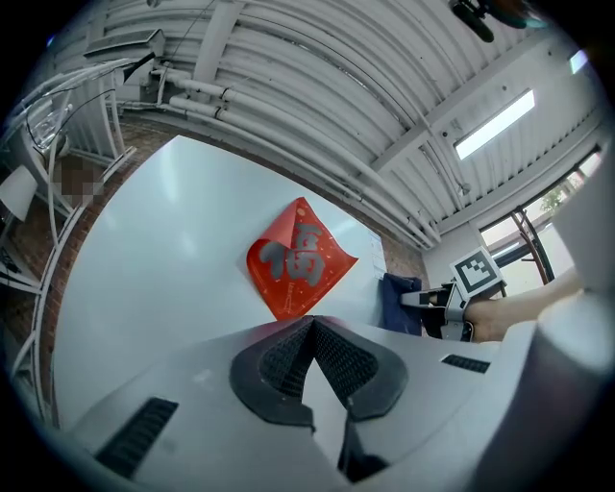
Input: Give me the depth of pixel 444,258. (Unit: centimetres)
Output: Approximately 205.3 cm.
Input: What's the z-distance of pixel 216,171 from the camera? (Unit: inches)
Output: Approximately 7.1 in.
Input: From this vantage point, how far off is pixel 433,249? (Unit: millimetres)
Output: Approximately 2266 mm.
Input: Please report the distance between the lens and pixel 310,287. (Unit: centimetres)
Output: Approximately 18.4 cm.
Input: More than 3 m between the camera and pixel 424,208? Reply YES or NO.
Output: NO.
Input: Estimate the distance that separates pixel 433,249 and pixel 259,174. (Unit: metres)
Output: Approximately 3.154 m.
